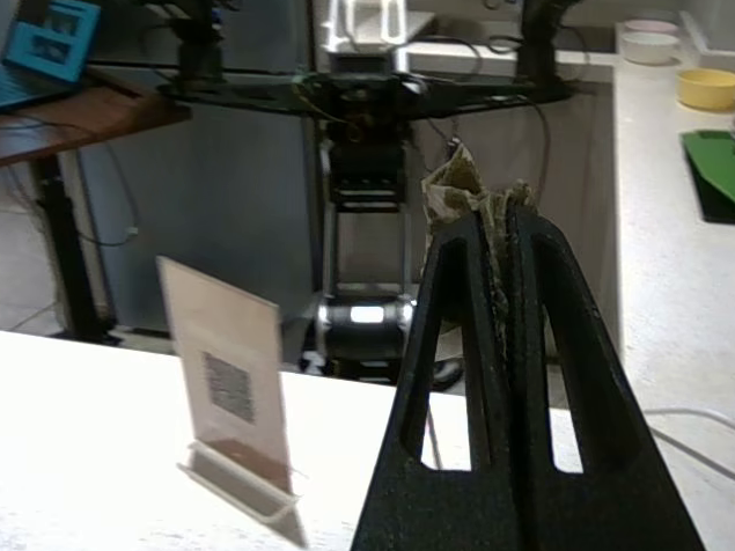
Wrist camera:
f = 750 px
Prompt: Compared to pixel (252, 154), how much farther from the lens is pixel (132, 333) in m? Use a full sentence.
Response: Taking pixel (252, 154) as the reference, pixel (132, 333) is farther away by 0.29 metres.

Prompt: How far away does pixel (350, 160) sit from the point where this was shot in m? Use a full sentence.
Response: The camera is separated from pixel (350, 160) by 1.32 metres.

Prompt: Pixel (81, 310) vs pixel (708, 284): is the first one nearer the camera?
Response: nope

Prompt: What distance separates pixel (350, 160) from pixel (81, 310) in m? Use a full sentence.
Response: The Euclidean distance from pixel (350, 160) to pixel (81, 310) measures 0.77 metres.

